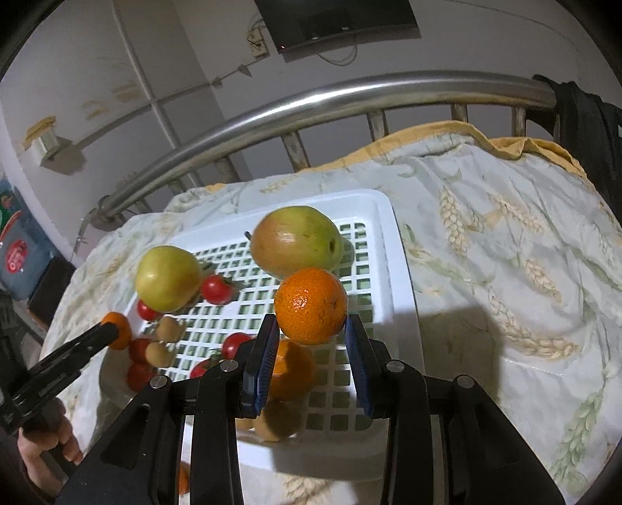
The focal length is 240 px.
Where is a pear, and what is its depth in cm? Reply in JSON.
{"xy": [294, 239], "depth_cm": 17.1}
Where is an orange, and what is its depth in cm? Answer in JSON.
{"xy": [310, 300], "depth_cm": 10.5}
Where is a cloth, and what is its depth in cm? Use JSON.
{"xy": [512, 242], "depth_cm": 16.6}
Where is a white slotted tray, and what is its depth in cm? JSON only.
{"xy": [338, 442], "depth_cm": 11.2}
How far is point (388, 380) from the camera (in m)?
0.07
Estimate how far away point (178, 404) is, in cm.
6.2
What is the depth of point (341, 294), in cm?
11.4
